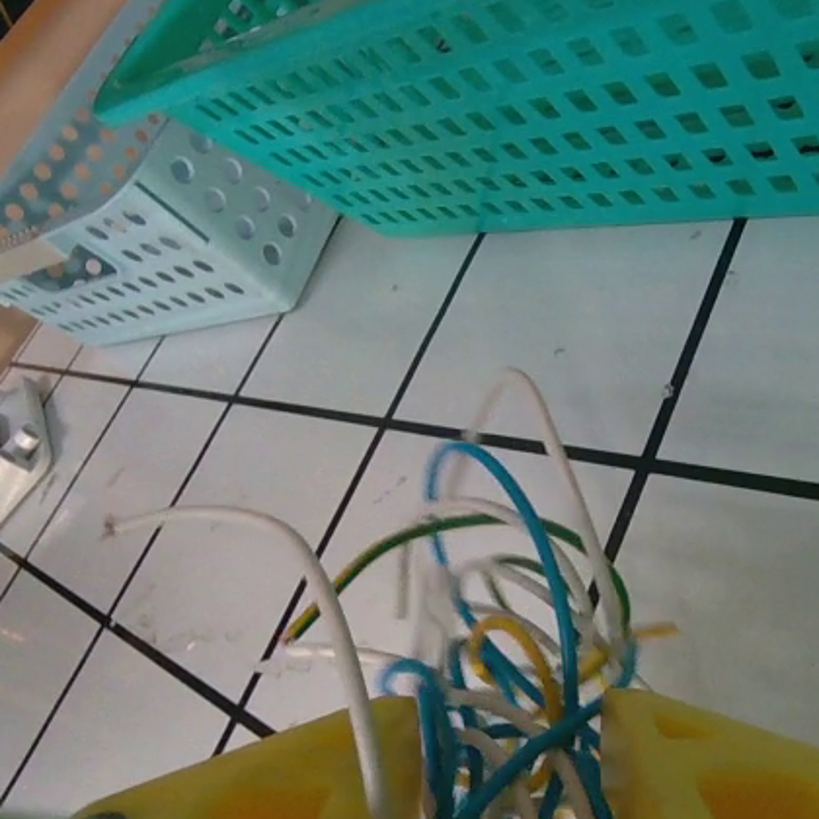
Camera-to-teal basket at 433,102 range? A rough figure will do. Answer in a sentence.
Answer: The teal basket has a depth from the camera of 8in.
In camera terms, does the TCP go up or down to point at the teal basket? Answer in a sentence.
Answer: As shown by the wrist cam, the gripper reaches the teal basket in aim by moving up.
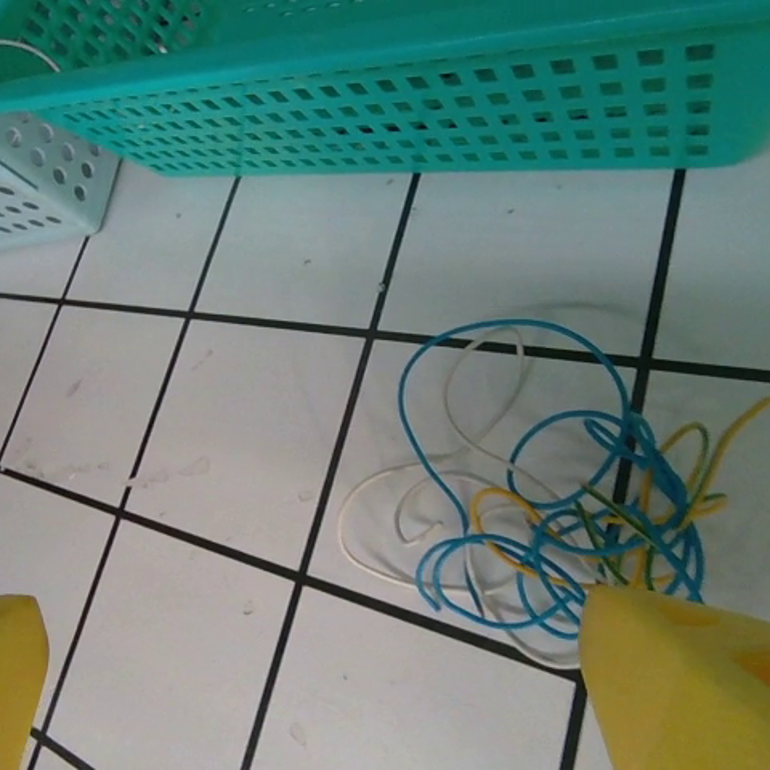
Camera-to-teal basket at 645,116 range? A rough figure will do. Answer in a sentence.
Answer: The teal basket at 645,116 has a depth from the camera of 7in.
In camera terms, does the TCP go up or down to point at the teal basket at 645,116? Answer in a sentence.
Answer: As shown by the wrist cam, the gripper reaches the teal basket at 645,116 in aim by moving up.
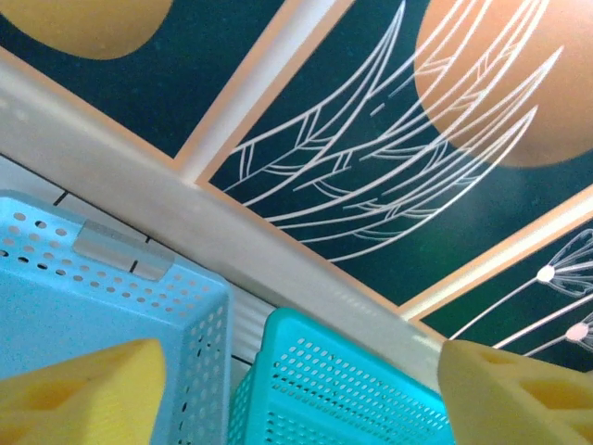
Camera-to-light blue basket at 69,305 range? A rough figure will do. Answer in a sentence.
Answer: The light blue basket at 69,305 has a depth from the camera of 13in.
